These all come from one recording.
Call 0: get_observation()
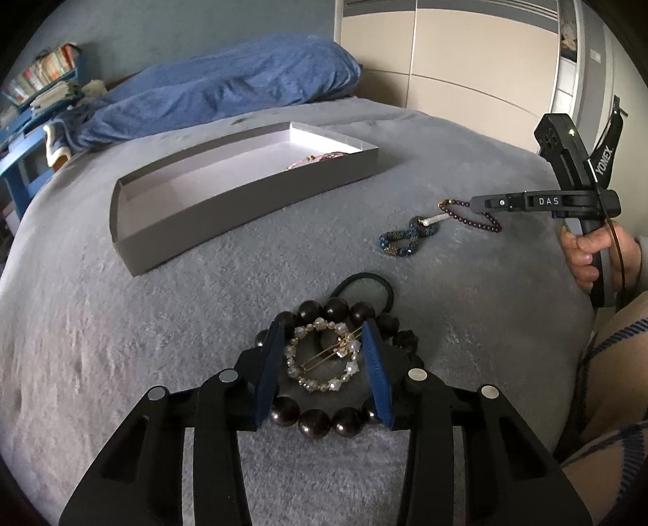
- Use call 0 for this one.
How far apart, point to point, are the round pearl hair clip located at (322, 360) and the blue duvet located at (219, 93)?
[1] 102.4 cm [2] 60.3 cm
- 1
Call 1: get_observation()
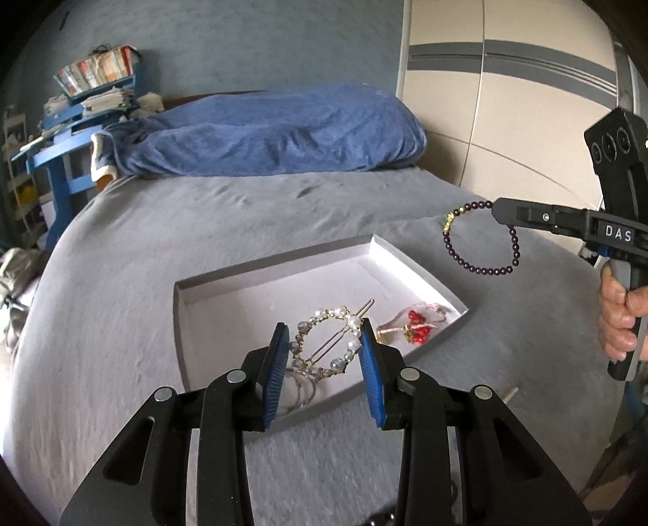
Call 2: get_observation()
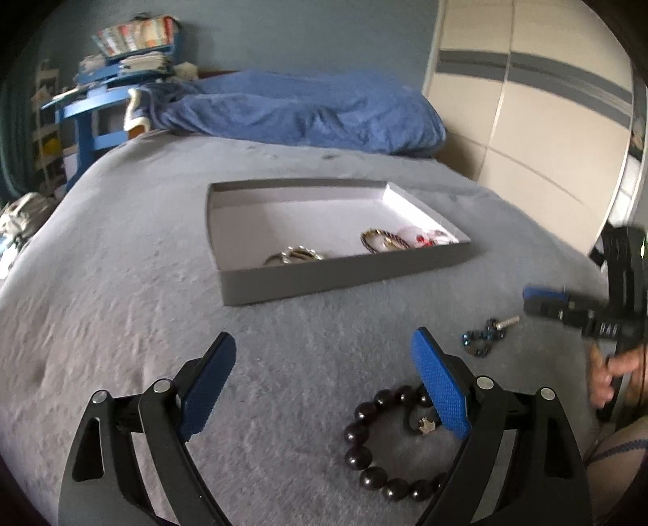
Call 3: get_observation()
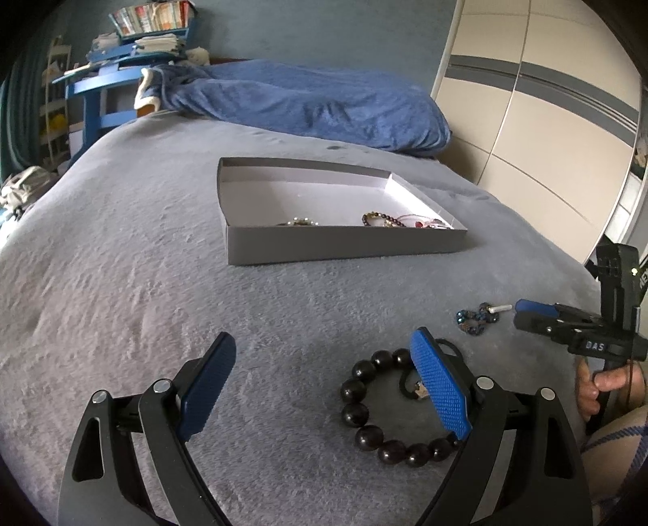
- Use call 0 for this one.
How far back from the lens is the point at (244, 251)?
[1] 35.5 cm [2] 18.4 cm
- 2
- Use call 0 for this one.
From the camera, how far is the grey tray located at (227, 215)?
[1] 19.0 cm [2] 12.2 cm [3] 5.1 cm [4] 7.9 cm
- 1
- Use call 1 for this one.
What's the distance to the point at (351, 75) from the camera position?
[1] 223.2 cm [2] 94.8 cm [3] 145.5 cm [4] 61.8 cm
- 3
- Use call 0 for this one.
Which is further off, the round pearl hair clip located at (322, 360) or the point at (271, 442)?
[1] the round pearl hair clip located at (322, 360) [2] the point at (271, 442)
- 1
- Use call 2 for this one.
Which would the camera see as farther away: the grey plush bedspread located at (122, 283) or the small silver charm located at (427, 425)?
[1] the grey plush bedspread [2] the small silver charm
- 1
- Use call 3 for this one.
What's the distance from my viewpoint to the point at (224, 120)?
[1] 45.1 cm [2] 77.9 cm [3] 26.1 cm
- 2
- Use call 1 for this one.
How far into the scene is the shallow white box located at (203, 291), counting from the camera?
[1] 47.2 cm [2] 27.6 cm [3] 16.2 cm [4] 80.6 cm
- 2
